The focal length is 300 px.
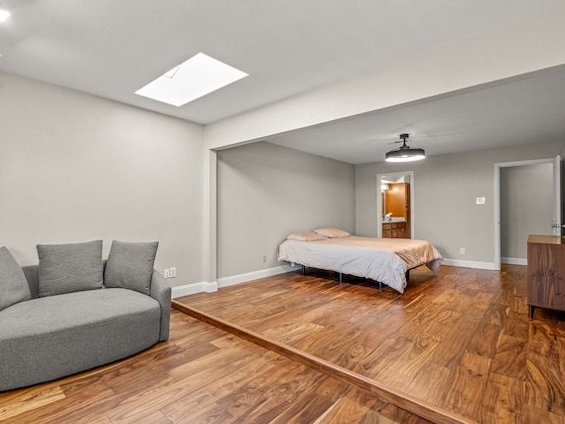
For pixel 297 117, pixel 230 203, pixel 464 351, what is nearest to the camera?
pixel 464 351

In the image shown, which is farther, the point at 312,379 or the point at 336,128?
the point at 336,128

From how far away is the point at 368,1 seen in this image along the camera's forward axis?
1817 mm

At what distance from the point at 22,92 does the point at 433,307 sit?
480cm

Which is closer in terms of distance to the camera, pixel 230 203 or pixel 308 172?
pixel 230 203

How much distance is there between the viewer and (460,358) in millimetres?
2328

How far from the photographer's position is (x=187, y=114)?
376 cm

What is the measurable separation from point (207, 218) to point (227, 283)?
1055 millimetres

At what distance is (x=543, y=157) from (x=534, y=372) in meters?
4.70

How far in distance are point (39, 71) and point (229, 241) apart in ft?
9.66

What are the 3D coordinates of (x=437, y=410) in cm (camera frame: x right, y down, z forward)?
(83, 108, 167)

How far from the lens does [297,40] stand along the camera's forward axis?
219cm

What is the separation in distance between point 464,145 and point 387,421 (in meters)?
5.25

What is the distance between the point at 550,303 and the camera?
310 cm

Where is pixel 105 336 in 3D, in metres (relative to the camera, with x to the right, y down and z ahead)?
(-1.31, 0.92, 2.17)

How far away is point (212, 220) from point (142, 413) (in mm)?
2735

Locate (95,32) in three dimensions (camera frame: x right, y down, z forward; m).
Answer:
(-1.31, -1.25, 2.04)

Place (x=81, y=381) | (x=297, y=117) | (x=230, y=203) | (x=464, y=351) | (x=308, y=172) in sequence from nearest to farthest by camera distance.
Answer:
(x=81, y=381), (x=464, y=351), (x=297, y=117), (x=230, y=203), (x=308, y=172)

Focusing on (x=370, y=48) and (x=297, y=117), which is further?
(x=297, y=117)

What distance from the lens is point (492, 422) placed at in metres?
1.63

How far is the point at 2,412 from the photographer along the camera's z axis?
1644 millimetres

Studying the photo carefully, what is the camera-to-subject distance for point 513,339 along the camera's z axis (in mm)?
2687

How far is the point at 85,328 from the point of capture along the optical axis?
2.08 meters
